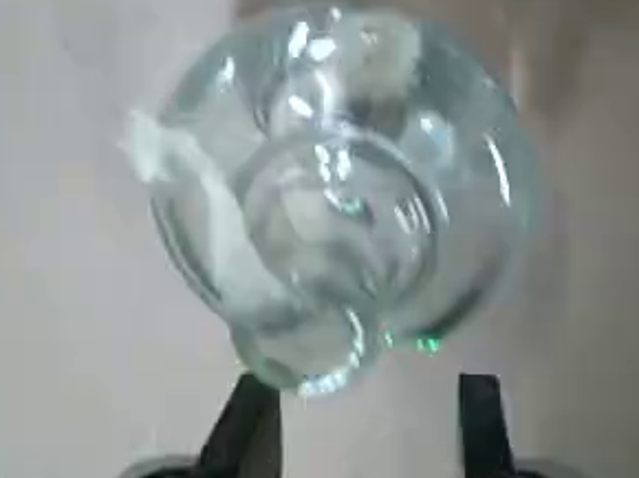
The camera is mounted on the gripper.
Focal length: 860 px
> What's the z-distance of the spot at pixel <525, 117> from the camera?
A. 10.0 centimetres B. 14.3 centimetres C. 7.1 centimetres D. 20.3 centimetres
D
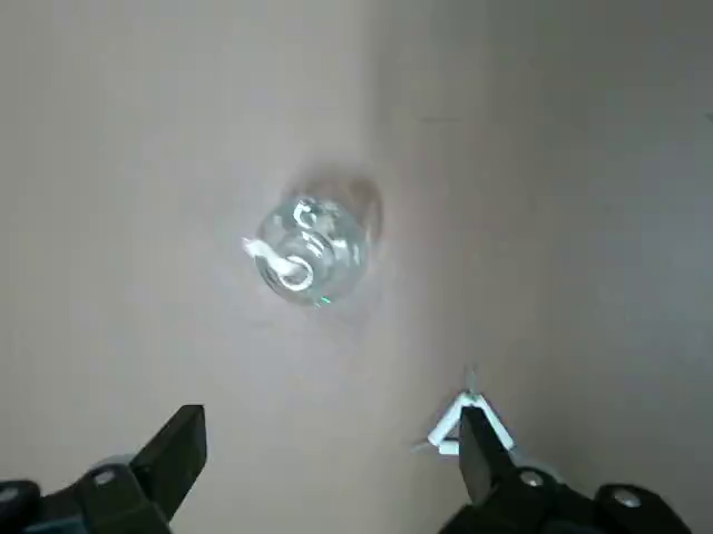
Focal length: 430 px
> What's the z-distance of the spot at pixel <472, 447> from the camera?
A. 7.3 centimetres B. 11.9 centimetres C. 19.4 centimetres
B
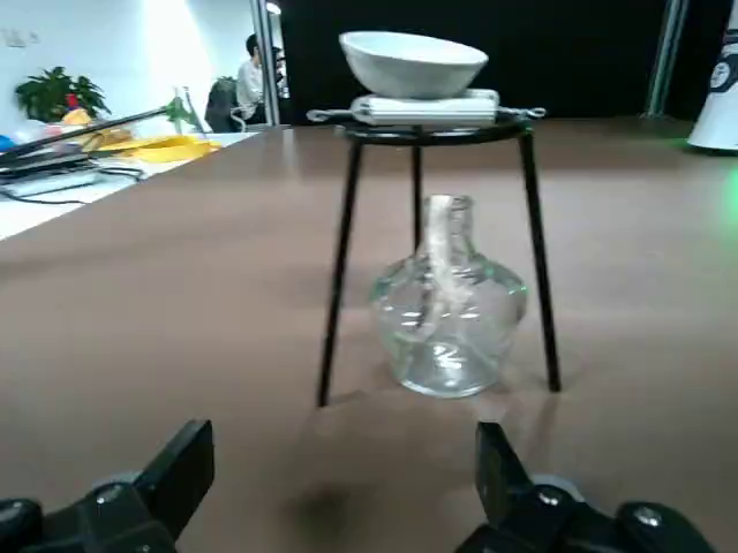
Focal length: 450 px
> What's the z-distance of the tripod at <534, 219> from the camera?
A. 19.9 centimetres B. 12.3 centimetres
A
